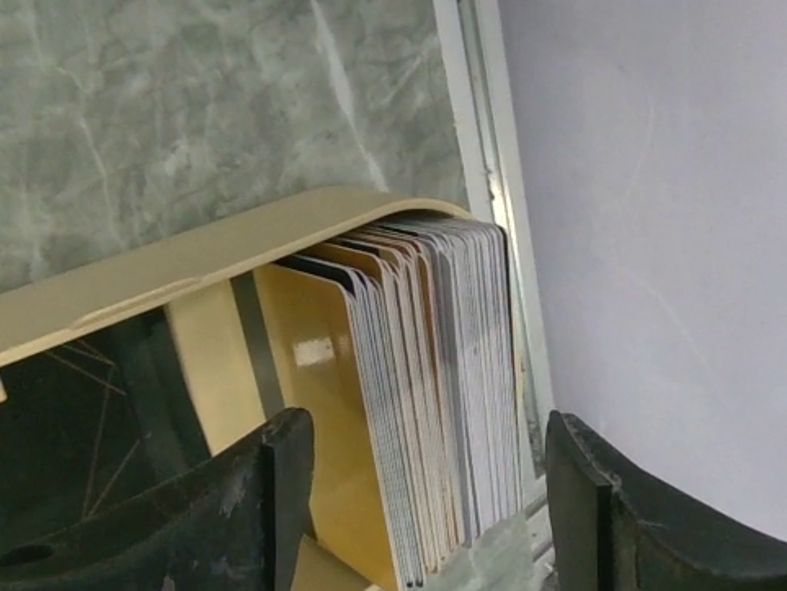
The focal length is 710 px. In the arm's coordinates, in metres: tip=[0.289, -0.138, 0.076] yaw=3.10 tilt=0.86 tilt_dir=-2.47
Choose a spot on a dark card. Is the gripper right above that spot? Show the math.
Dark card: at (13, 439)
Going straight down, the gripper lands at: (386, 405)
Offset right in the picture ≈ -0.066 m
Offset up in the picture ≈ -0.006 m
Picture right, in the arm's axes = (cos(yaw), sin(yaw)) = (cos(3.10), sin(3.10)) = (-0.999, 0.042)
Picture up, in the arm's axes = (-sin(yaw), cos(yaw)) = (-0.042, -0.999)
Move = offset right × picture right + offset up × picture up = -0.066 × (-0.999, 0.042) + (-0.006) × (-0.042, -0.999) = (0.066, 0.003) m
New position = tip + move = (0.289, -0.138) + (0.066, 0.003) = (0.355, -0.135) m
Distance to move = √(0.066² + 0.003²) = 0.066 m
Lined up (within 0.02 m)? 0.066 ≥ 0.02, so no
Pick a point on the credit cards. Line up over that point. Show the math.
Credit cards: at (436, 384)
Going straight down, the gripper lands at: (386, 405)
Offset right in the picture ≈ 0.014 m
Offset up in the picture ≈ 0.002 m
Picture right, in the arm's axes = (cos(yaw), sin(yaw)) = (cos(3.10), sin(3.10)) = (-0.999, 0.042)
Picture up, in the arm's axes = (-sin(yaw), cos(yaw)) = (-0.042, -0.999)
Move = offset right × picture right + offset up × picture up = 0.014 × (-0.999, 0.042) + 0.002 × (-0.042, -0.999) = (-0.014, -0.001) m
New position = tip + move = (0.289, -0.138) + (-0.014, -0.001) = (0.275, -0.139) m
Distance to move = √((-0.014)² + (-0.001)²) = 0.014 m
Lined up already (within 0.02 m)? 0.014 < 0.02, so yes
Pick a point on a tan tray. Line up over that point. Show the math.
Tan tray: at (77, 320)
Going straight down, the gripper lands at: (386, 405)
Offset right in the picture ≈ -0.056 m
Offset up in the picture ≈ 0.029 m
Picture right, in the arm's axes = (cos(yaw), sin(yaw)) = (cos(3.10), sin(3.10)) = (-0.999, 0.042)
Picture up, in the arm's axes = (-sin(yaw), cos(yaw)) = (-0.042, -0.999)
Move = offset right × picture right + offset up × picture up = -0.056 × (-0.999, 0.042) + 0.029 × (-0.042, -0.999) = (0.055, -0.031) m
New position = tip + move = (0.289, -0.138) + (0.055, -0.031) = (0.344, -0.169) m
Distance to move = √(0.055² + (-0.031)²) = 0.063 m
Lined up already (within 0.02 m)? 0.063 ≥ 0.02, so no
